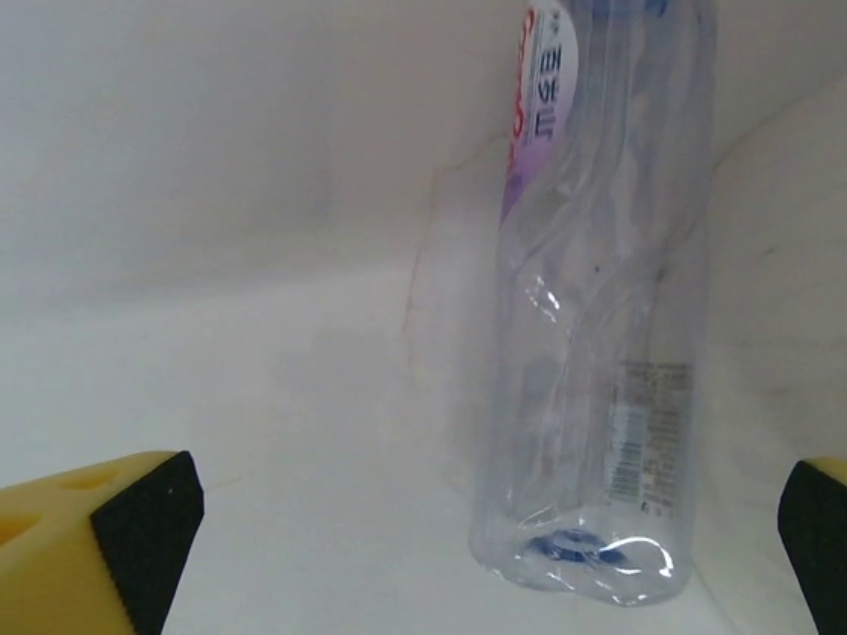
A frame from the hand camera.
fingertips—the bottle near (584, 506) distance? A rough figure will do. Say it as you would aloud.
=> Ten centimetres.
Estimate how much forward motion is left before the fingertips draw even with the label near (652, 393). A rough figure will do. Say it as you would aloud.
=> Eight centimetres.
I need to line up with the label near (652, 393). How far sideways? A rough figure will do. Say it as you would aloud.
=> Right by five centimetres.
